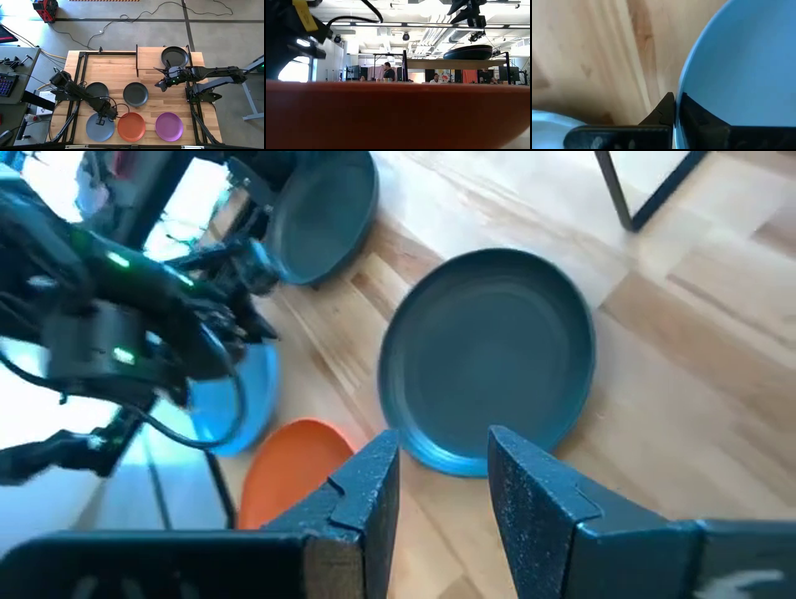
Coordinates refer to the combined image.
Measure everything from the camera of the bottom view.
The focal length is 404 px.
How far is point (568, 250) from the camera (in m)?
0.339
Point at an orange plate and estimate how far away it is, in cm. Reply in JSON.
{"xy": [287, 461], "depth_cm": 46.1}
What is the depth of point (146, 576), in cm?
3.4
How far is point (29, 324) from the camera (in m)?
0.306
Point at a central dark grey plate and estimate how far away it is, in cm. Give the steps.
Pixel: (487, 359)
Opposite edges: (380, 401), (591, 320)
Size in the image = √((591 - 380)² + (401 - 320)²) = 226 px
Real size ≈ 19.6 cm
Distance from the camera = focal length × real size / size in the image = 404 × 19.6 / 226 = 35.0 cm
